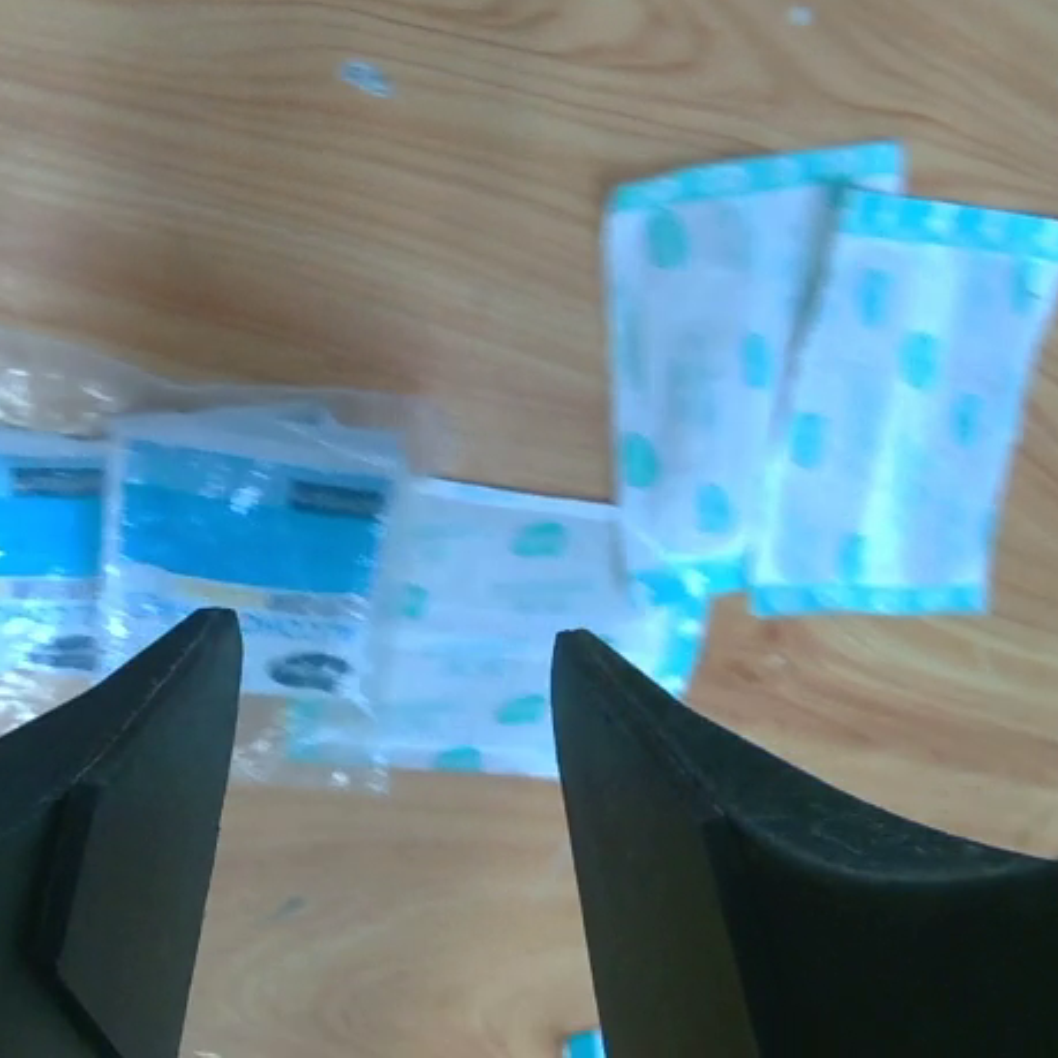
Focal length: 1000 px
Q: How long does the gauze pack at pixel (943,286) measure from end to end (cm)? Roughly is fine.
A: Best guess, 9 cm.
